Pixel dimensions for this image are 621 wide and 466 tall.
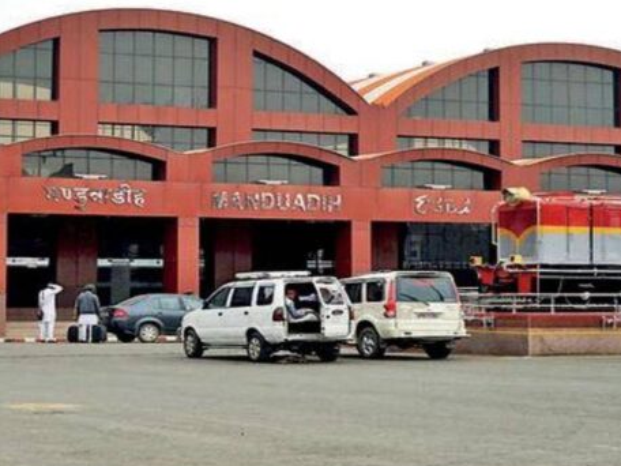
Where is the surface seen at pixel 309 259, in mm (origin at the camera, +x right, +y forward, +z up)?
(-38, 59629, -1189)

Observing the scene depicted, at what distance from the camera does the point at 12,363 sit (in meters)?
27.7

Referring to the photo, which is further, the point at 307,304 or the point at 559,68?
the point at 559,68

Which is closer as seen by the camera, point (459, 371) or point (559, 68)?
point (459, 371)

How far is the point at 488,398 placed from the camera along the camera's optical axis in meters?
17.8

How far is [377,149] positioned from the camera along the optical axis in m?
62.5

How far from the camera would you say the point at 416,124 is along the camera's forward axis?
6306 centimetres

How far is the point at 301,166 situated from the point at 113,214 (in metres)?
9.29

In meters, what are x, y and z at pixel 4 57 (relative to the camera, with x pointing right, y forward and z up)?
(-13.31, 57.06, 7.61)

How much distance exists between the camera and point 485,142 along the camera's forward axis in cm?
6433

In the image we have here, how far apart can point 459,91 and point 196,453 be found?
176ft

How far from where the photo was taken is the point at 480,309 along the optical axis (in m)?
31.3

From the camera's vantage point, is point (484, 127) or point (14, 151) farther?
point (484, 127)

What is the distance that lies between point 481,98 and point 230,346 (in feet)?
125

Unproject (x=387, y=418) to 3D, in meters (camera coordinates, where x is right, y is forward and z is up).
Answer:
(0.85, 14.89, -2.07)

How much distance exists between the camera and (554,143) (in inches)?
2563

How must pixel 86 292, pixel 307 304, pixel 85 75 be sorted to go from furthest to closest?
pixel 85 75
pixel 86 292
pixel 307 304

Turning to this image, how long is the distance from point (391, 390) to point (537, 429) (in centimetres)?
578

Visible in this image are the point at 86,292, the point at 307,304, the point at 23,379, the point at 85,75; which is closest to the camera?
the point at 23,379

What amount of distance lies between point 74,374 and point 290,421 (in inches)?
377

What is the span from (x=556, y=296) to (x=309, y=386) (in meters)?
11.9

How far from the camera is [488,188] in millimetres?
57710

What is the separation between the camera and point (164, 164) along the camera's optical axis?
2026 inches
